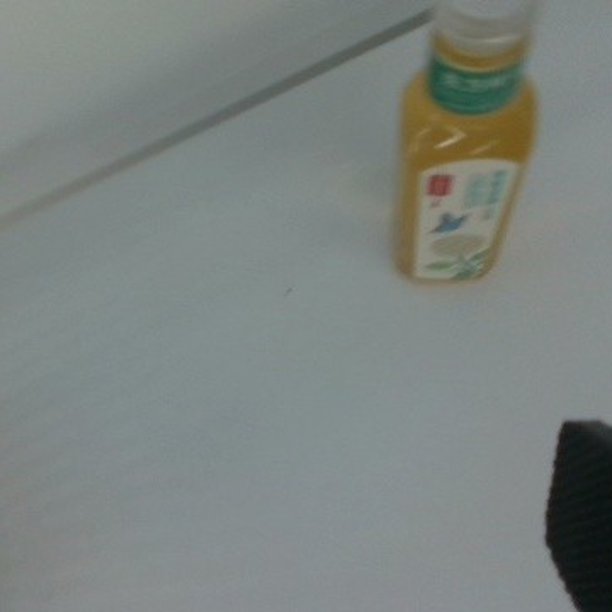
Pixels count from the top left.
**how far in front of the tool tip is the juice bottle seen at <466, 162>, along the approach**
255 mm

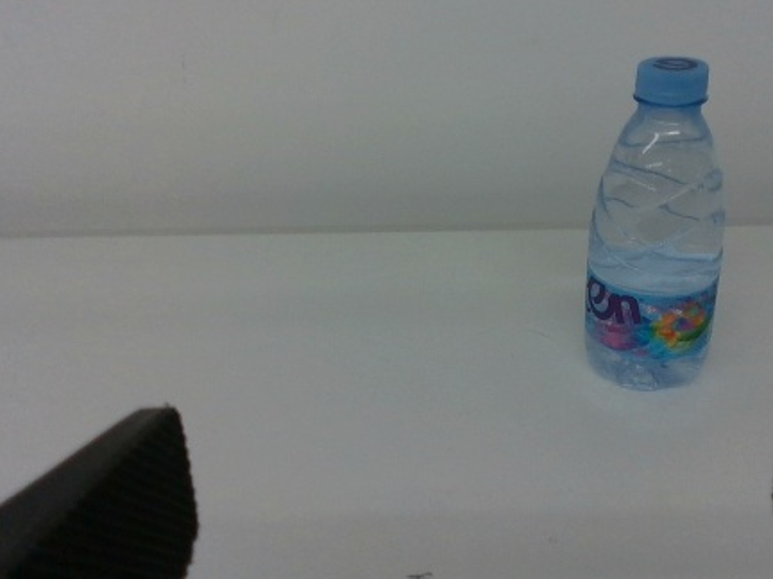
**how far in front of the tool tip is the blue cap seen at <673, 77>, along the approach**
262 mm

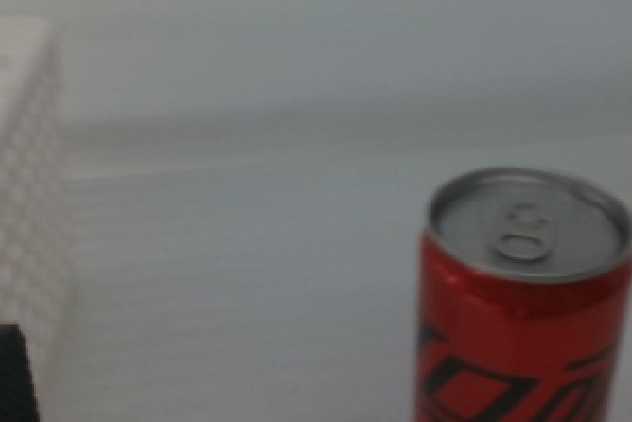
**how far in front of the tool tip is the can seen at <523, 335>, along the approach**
80 mm

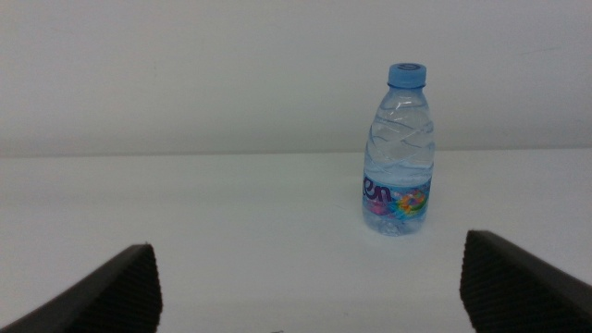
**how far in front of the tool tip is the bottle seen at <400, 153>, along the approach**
257 mm

